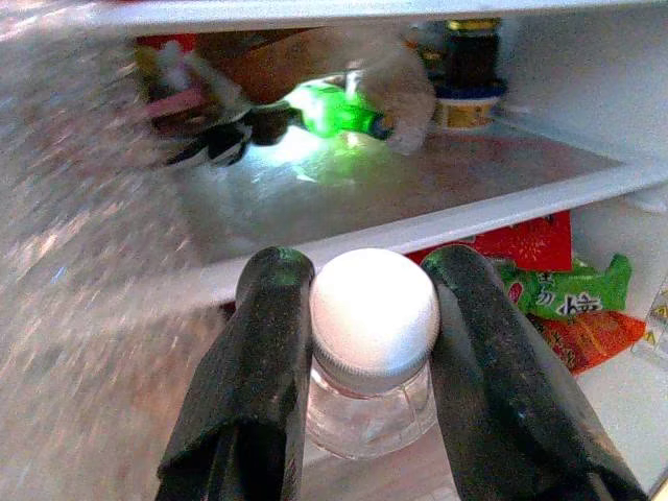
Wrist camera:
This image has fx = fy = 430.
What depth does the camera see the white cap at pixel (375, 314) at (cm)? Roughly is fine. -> Looks like 8 cm.
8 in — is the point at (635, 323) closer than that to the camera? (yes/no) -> No
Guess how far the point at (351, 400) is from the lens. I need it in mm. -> Roughly 95 mm from the viewpoint.
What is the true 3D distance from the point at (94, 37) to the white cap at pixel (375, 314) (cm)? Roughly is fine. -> About 15 cm apart.
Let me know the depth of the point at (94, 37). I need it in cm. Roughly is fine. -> Maybe 15 cm.
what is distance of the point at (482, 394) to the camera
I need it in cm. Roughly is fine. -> The camera is 6 cm from the point at (482, 394).
